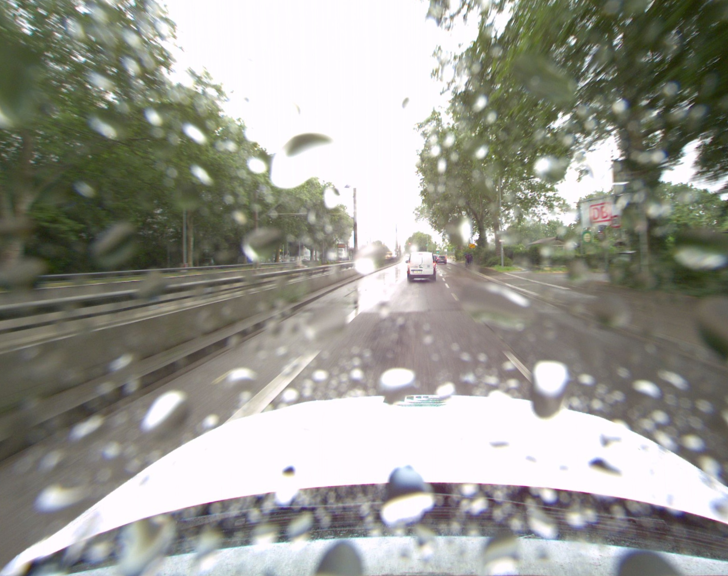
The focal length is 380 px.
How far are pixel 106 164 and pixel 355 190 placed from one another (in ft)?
86.9

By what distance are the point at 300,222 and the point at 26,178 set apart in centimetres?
4453

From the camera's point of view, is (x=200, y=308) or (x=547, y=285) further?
(x=547, y=285)

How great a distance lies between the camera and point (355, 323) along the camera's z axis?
28.5 ft

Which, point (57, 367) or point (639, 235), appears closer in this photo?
point (57, 367)

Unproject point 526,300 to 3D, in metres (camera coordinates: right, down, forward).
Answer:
(5.65, 0.43, 12.64)

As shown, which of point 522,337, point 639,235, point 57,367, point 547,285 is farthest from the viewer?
point 547,285

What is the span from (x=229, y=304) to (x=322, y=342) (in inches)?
103

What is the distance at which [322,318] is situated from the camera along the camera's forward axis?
963 cm

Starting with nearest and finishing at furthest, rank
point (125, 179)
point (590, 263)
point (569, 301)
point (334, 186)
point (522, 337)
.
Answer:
point (522, 337) → point (569, 301) → point (590, 263) → point (125, 179) → point (334, 186)

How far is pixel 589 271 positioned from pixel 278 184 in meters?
48.6

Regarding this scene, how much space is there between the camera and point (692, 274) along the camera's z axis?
1131cm

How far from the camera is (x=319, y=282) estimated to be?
16.6 meters

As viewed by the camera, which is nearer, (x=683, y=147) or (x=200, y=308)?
(x=200, y=308)

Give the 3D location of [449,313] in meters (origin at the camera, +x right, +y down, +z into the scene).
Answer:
(2.24, 0.65, 9.76)

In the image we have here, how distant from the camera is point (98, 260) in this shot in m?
49.3

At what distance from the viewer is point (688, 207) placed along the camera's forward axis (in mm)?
37120

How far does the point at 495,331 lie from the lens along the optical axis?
7287mm

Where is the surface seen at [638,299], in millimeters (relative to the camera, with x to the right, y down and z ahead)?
(8207, 379, 10513)

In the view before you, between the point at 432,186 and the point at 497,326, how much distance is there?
3747cm

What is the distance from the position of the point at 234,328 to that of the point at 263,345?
1.18 metres

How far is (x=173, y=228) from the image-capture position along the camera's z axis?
51.3 meters

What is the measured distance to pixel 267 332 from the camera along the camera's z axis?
803cm
